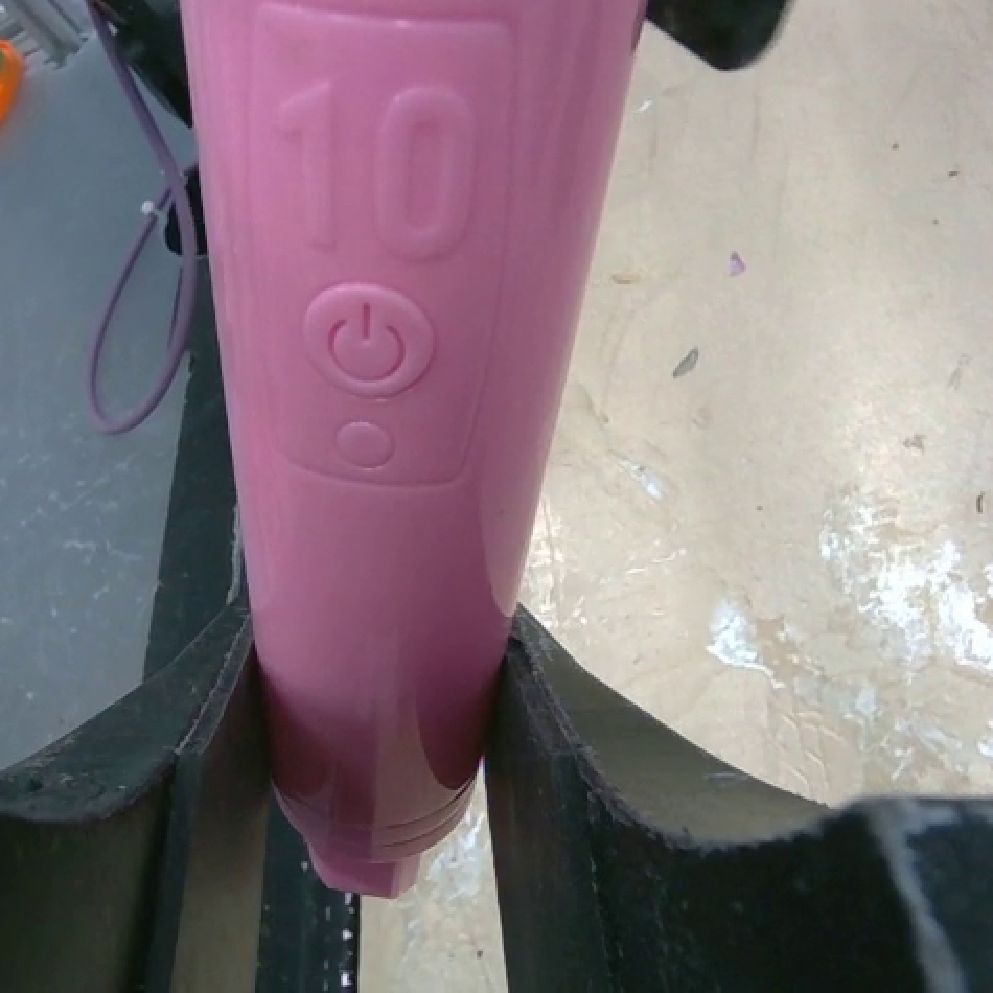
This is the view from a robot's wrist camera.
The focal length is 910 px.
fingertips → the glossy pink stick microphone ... 10.1 centimeters
